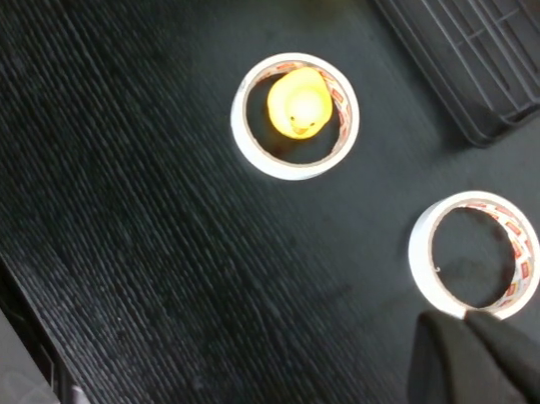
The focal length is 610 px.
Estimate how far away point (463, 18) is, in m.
0.487
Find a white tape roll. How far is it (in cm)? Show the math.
Position in the image: (285, 62)
Endpoints: (231, 116), (359, 116)
Apparent size = 359 - 231 = 128 px
Real size ≈ 9.6 cm
Distance from the camera = focal length × real size / apparent size = 610 × 9.6 / 128 = 45.8 cm
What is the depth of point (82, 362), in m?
0.415
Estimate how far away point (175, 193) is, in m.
0.445
